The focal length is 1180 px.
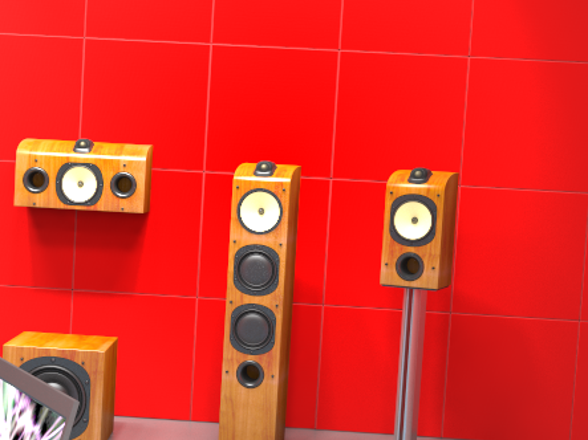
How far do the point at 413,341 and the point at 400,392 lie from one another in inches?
7.5

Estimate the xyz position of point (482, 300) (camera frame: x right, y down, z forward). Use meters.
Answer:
(0.74, 0.32, 4.67)

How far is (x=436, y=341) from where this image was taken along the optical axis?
468 centimetres

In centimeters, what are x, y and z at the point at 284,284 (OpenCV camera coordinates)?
(-3, 23, 412)

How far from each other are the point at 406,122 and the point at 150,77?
1016mm

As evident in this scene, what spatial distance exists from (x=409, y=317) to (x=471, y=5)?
1277 millimetres

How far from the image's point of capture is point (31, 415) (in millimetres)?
1492

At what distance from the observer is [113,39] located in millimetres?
4611

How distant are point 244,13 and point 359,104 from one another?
1.86ft

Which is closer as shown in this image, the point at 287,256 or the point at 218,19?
the point at 287,256

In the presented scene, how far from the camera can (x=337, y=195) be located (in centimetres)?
464

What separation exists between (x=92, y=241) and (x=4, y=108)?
634 mm

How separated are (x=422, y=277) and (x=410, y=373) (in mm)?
348

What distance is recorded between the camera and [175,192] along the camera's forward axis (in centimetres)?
464

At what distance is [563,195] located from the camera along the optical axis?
4.66 m

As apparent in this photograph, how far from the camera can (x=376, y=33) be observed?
15.2 ft

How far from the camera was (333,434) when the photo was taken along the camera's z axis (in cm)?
463

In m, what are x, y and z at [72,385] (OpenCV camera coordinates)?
(-0.77, 0.58, 4.04)

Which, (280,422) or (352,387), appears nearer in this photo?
(280,422)

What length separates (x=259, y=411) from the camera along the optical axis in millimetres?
4138

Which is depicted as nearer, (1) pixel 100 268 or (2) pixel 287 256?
(2) pixel 287 256
